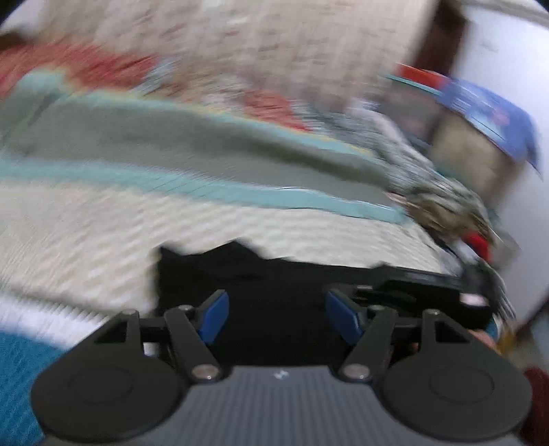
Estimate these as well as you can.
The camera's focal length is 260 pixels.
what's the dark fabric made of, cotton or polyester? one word Unknown
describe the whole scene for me A black two-fingered gripper with blue tips is over a dark piece of fabric lying on a bed with a pale patterned cover and a grey band with light teal edges. More cloth, some of it red and blue, is piled toward the back and right. Another black device is visible on the right, and the background is blurry.
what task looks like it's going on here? The gripper seems to be handling a piece of dark clothing on a bed, maybe to fold or pick it up.
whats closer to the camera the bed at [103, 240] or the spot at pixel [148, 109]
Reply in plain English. It's the bed at [103, 240].
